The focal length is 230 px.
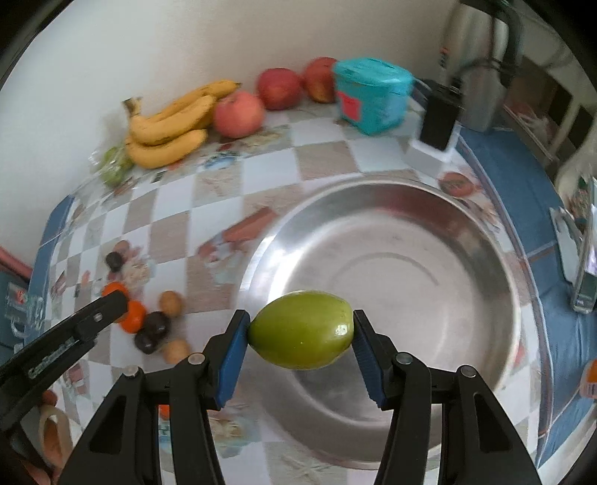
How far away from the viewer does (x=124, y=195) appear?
300 mm

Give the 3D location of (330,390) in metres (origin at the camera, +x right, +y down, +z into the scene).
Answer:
(0.026, 0.106, 0.157)

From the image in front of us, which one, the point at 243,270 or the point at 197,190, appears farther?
the point at 197,190

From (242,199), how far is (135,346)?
200 millimetres

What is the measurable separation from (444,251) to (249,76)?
41.1 centimetres

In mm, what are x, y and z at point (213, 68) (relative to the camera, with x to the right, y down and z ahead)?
(-148, -334, 284)

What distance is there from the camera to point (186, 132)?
279mm

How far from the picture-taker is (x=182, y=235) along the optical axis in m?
0.239

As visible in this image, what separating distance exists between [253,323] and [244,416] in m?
0.117

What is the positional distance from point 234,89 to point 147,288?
1.033ft

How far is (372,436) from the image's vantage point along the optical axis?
0.128 m

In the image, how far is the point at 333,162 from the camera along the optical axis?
0.244 meters

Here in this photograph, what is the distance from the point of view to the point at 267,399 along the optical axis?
138mm

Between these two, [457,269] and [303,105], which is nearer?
[457,269]

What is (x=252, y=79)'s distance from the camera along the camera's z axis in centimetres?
31.8

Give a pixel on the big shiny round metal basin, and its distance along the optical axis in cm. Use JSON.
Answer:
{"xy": [429, 209], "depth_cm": 18.2}

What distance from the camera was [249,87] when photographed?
1.082 feet

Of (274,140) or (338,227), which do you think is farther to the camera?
(274,140)

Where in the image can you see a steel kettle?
(480,56)
